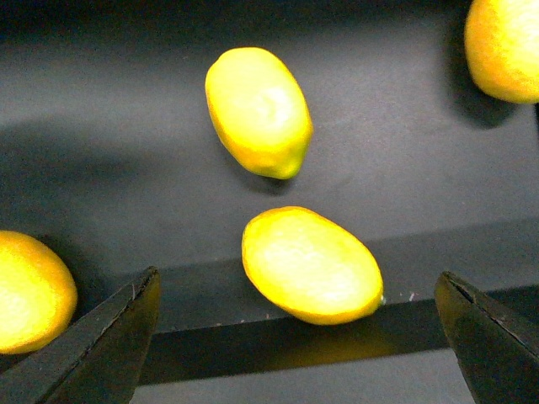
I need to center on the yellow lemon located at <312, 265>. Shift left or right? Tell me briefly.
Easy: right.
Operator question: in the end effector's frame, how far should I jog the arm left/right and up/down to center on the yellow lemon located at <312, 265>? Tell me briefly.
Shift 13 mm right and 40 mm down.
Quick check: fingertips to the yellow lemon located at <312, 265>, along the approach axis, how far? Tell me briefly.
Roughly 55 mm ahead of the tips.
